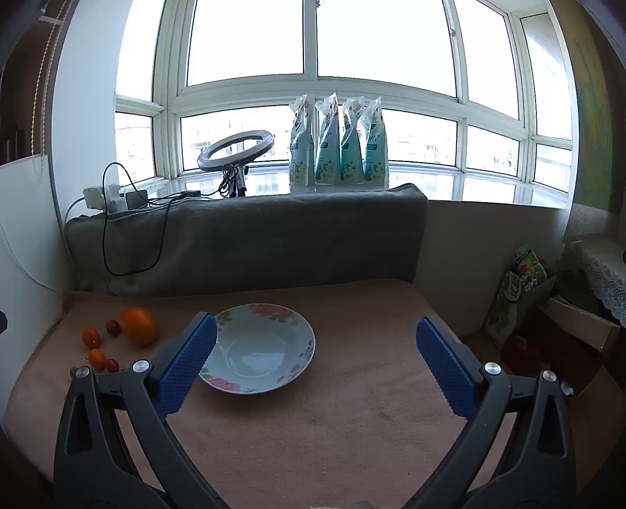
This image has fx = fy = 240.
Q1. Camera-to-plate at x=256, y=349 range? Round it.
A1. Roughly 33 cm

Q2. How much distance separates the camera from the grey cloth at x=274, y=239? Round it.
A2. Roughly 41 cm

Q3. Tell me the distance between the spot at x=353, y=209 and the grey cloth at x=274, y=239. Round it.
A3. Roughly 15 cm

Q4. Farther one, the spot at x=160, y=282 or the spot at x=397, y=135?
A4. The spot at x=397, y=135

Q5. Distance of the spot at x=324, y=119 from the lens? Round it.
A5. Roughly 51 cm

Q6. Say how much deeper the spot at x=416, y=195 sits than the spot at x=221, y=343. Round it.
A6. Roughly 10 cm

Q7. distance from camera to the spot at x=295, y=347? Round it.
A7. Roughly 32 cm

